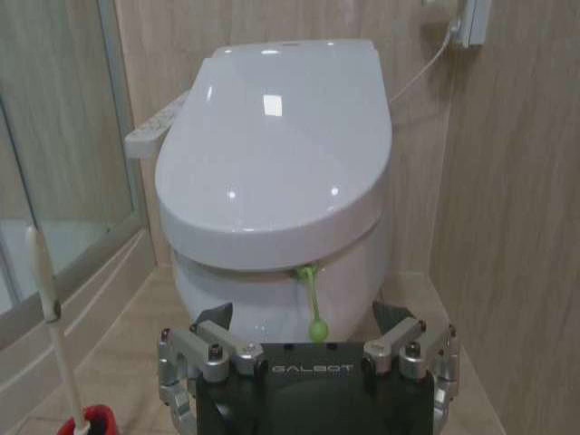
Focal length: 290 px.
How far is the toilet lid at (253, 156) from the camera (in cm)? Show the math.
Actual size ≈ 31.9 cm
Edge pixels: (157, 161), (388, 151)
Size in the image = √((388 − 157)² + (161 − 151)²) = 231 px
Distance from the camera = focal length × actual size / size in the image = 290 × 31.9 / 231 = 40.0 cm
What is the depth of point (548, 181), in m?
0.509
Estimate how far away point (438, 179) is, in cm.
91.3
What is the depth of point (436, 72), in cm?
85.2
